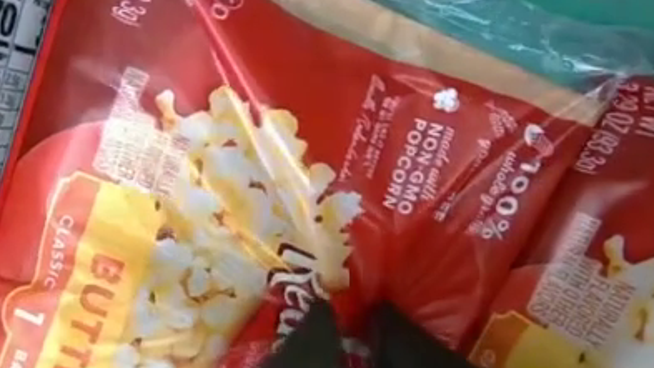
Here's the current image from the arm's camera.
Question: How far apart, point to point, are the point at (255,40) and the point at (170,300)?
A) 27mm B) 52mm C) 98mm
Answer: B)

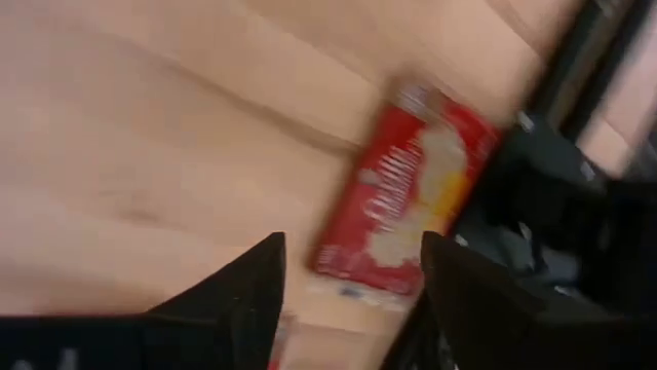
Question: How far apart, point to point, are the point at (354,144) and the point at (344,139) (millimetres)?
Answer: 9mm

